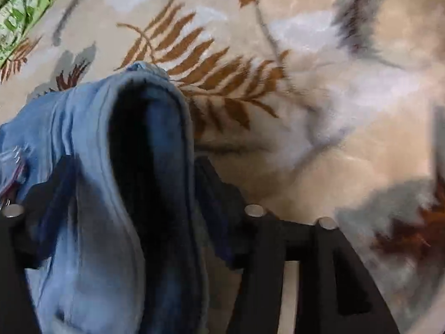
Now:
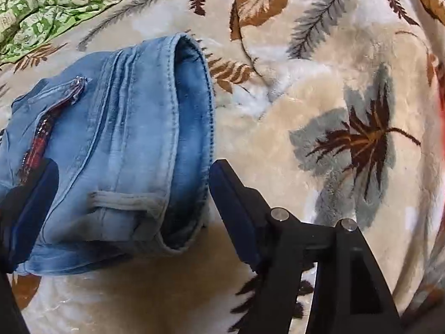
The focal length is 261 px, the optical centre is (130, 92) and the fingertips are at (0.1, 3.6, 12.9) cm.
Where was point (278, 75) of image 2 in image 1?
[327, 101]
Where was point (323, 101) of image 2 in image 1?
[398, 163]
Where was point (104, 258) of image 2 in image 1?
out of view
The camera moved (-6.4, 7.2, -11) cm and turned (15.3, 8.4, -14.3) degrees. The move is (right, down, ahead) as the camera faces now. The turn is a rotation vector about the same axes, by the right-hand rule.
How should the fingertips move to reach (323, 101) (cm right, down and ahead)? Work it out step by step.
Same point in image 1: (398, 163)
Lens distortion: too large to triangulate
Depth: about 17.9 cm
Right of the camera: about 16.5 cm
Down from the camera: about 0.8 cm
Offset = (right, down, depth) - fingertips = (16.5, 0.8, 17.9) - (0.1, 3.6, 12.9) = (16.4, -2.8, 5.0) cm
If I closed now, would that point be between the fingertips? no
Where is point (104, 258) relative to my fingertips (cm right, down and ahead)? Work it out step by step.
Same point in image 1: out of view, so can't triangulate
Depth: about 17.6 cm
Right of the camera: about -2.1 cm
Down from the camera: about 13.2 cm
Offset = (right, down, depth) - fingertips = (-2.1, 13.2, 17.6) - (0.1, 3.6, 12.9) = (-2.2, 9.6, 4.7) cm
If I closed now, would that point be between the fingertips? no
